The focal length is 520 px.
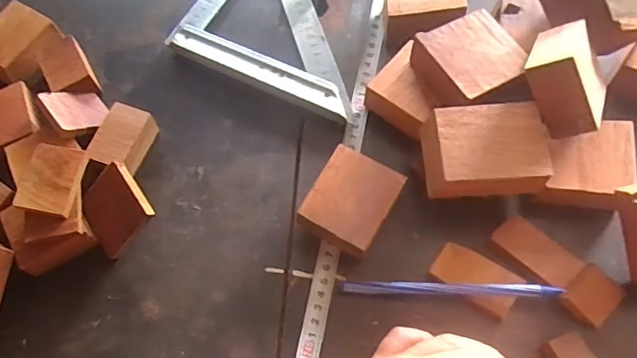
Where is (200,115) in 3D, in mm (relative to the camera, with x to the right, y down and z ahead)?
(-103, -55, 439)

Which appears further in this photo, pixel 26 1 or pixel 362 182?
pixel 26 1

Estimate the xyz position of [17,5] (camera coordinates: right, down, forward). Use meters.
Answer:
(-0.287, -0.166, 0.461)

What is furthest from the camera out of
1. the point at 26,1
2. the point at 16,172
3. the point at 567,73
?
the point at 26,1

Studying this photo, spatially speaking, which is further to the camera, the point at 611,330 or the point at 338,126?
the point at 338,126

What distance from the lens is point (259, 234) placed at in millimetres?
398

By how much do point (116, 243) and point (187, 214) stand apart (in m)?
0.06

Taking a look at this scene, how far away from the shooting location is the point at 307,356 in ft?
1.17

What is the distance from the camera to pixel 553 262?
1.213 feet

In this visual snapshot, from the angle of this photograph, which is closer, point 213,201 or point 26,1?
point 213,201

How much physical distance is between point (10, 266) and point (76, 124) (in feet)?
0.41

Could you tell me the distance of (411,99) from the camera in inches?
16.21

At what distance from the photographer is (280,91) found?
17.06 inches

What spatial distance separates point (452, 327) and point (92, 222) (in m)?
0.28

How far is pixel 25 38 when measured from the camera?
0.45m

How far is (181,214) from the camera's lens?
40.1cm

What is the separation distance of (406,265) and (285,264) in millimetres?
87

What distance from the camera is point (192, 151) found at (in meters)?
0.43

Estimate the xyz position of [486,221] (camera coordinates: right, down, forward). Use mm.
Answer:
(116, 31, 392)

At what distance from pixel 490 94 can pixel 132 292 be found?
0.29 meters

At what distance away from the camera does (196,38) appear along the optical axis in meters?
0.46

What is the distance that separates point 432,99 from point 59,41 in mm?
325

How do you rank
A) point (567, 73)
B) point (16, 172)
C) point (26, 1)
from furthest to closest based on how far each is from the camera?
point (26, 1)
point (16, 172)
point (567, 73)
